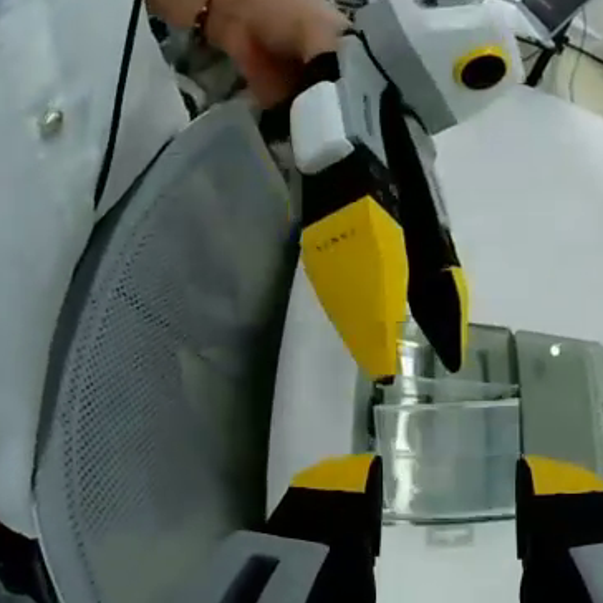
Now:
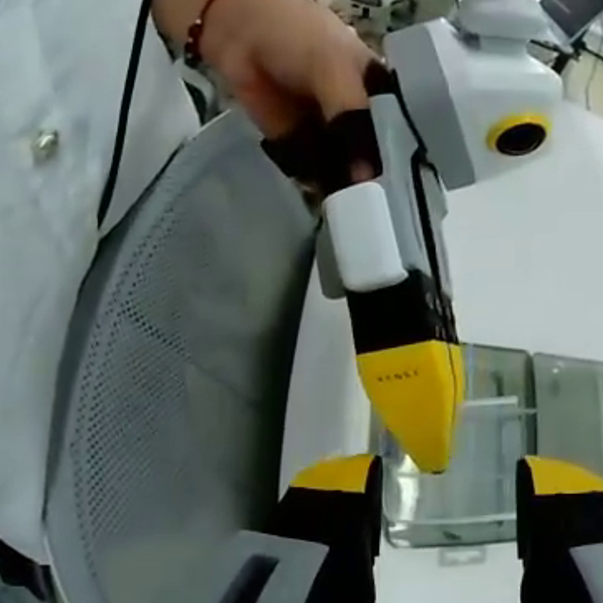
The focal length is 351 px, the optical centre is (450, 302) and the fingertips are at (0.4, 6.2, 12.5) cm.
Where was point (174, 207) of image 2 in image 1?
[167, 195]
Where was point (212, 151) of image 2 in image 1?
[202, 142]
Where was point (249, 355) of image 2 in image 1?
[239, 346]
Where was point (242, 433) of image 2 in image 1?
[233, 421]
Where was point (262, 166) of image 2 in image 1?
[252, 158]
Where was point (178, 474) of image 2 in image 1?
[169, 459]
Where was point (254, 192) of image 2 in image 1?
[243, 187]
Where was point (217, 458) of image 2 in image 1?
[209, 445]
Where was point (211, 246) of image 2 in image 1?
[202, 237]
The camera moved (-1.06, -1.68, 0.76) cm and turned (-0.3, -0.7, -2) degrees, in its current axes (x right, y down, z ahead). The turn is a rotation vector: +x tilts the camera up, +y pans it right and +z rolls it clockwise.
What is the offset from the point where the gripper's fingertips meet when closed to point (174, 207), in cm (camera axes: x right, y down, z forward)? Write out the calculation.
In image 1: (167, 195)
Lens distortion: too large to triangulate
Estimated depth ~ 16.4 cm
Right of the camera ~ -17.3 cm
Down from the camera ~ -5.9 cm
Offset = (right, down, depth) - fingertips = (-17.3, -5.9, 16.4) - (0.4, 6.2, 12.5) = (-17.7, -12.1, 3.9) cm
Would the fingertips close on that exact spot? no
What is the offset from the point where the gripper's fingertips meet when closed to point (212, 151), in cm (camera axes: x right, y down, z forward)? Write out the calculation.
In image 1: (202, 142)
Lens distortion: too large to triangulate
Estimated depth ~ 18.3 cm
Right of the camera ~ -16.2 cm
Down from the camera ~ -10.3 cm
Offset = (right, down, depth) - fingertips = (-16.2, -10.3, 18.3) - (0.4, 6.2, 12.5) = (-16.6, -16.5, 5.8) cm
Would the fingertips close on that exact spot? no
